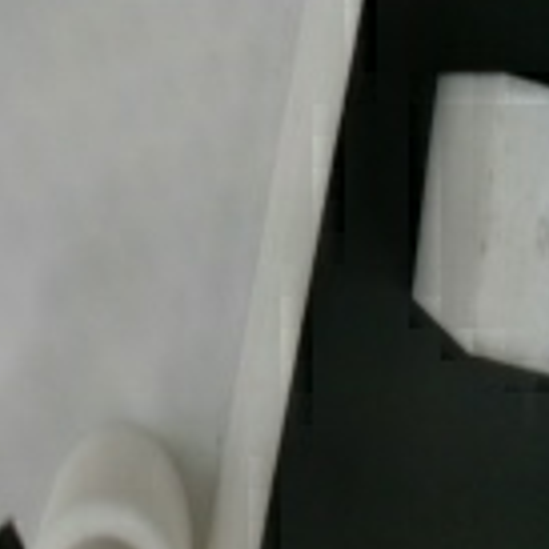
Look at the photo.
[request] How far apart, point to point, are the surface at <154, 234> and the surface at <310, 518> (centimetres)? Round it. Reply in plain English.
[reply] About 6 centimetres apart.
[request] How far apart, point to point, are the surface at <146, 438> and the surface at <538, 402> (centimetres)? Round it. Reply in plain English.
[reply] About 10 centimetres apart.
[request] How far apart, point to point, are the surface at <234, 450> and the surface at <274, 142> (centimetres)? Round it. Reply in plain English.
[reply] About 4 centimetres apart.
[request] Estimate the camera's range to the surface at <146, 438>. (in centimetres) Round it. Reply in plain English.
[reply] Close to 15 centimetres.
